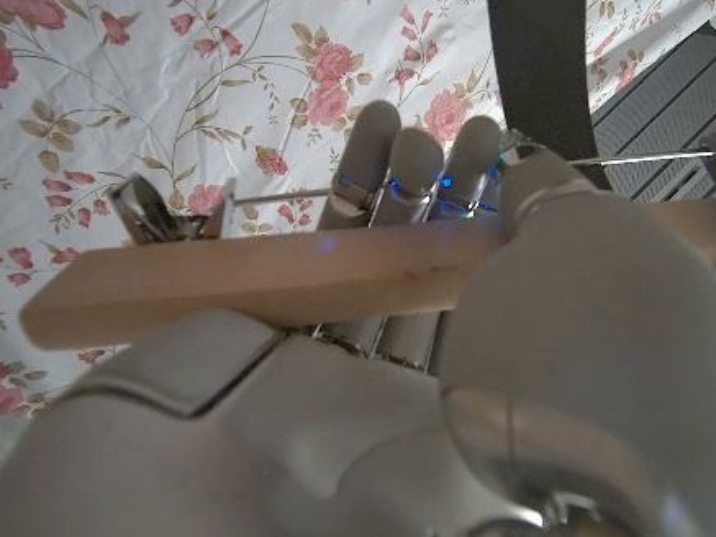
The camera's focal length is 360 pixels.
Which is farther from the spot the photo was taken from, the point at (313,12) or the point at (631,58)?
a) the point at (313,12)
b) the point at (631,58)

b)

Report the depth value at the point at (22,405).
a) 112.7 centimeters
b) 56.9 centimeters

b)

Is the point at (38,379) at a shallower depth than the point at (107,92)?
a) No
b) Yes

a)

